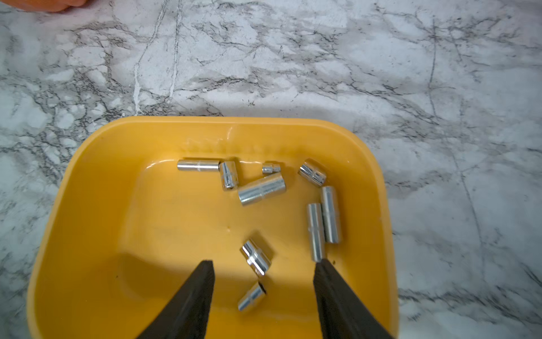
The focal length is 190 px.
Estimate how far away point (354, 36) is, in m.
0.246
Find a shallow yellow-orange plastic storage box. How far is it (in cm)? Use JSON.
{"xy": [142, 218], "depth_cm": 20.0}
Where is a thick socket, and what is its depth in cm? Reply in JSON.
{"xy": [268, 186], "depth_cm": 18.3}
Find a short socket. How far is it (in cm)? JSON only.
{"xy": [228, 172], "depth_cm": 19.2}
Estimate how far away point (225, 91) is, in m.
0.239
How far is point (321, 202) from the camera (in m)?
0.183
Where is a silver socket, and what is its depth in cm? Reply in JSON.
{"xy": [317, 238], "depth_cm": 17.2}
